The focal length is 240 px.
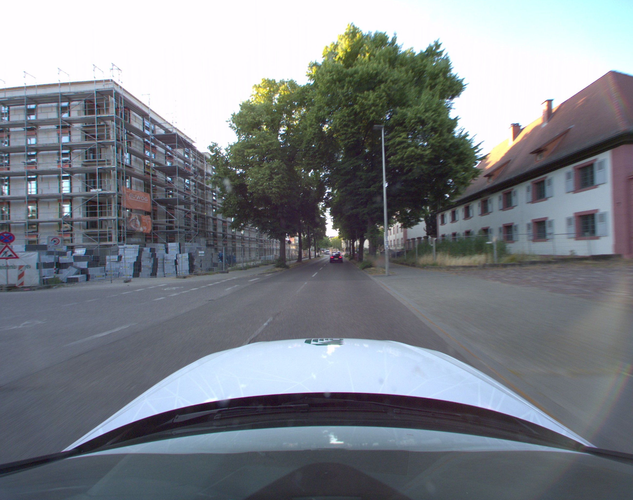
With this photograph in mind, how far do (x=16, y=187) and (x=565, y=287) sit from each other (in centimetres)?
3688

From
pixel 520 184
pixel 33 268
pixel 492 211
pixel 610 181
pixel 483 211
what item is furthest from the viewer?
pixel 483 211

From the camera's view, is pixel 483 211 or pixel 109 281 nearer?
pixel 109 281

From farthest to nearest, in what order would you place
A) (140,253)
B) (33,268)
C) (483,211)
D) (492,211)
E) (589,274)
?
1. (483,211)
2. (492,211)
3. (140,253)
4. (33,268)
5. (589,274)

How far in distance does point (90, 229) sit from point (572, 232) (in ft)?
121

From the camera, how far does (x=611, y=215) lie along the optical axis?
13.0m

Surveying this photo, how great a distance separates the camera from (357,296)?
25.1 feet

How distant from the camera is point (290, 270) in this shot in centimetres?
2107

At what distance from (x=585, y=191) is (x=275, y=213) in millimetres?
22978

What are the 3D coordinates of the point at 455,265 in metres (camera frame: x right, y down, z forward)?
(8.08, 1.02, 14.24)

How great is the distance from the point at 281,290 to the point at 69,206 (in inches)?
909

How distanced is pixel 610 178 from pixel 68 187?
38118 mm

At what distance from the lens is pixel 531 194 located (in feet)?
60.2

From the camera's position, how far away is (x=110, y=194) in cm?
1913

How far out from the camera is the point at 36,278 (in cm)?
1227

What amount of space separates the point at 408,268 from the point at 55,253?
72.3ft

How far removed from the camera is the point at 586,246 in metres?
14.5

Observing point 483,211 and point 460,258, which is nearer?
point 460,258

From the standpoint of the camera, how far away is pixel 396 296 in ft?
24.2

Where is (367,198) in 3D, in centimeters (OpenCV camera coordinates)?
(349, -374, 1774)

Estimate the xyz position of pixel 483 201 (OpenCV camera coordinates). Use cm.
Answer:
(1677, -486, 2449)

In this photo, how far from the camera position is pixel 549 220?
16804mm

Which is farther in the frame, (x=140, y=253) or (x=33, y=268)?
(x=140, y=253)
